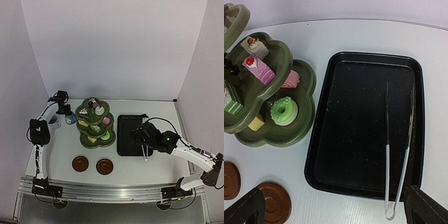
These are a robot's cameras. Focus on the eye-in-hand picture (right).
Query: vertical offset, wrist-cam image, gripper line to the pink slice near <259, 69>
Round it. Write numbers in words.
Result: Up by two inches
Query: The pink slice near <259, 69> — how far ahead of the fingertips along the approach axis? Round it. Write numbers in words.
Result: Eight inches
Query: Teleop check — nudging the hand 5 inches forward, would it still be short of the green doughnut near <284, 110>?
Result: Yes
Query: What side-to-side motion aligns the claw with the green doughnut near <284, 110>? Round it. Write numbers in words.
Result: Left by five inches
